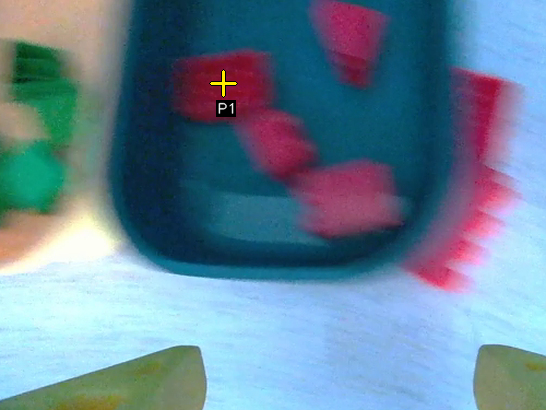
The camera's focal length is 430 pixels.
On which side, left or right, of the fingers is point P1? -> Left.
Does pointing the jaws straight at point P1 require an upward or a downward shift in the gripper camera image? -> Up.
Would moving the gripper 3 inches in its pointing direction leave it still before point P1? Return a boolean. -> True
